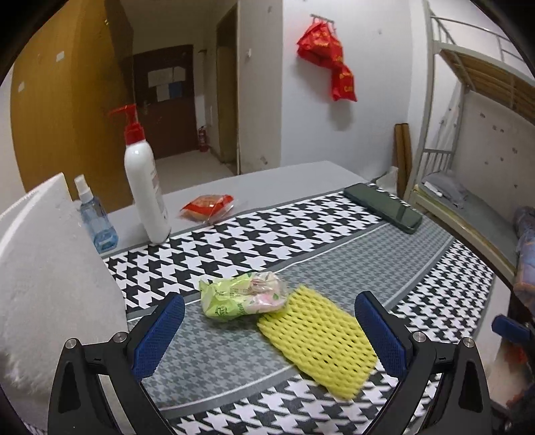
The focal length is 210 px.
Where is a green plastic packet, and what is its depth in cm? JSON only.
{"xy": [240, 296], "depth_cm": 17.0}
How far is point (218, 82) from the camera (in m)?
2.015
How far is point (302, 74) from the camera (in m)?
1.011
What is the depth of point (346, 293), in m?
0.211
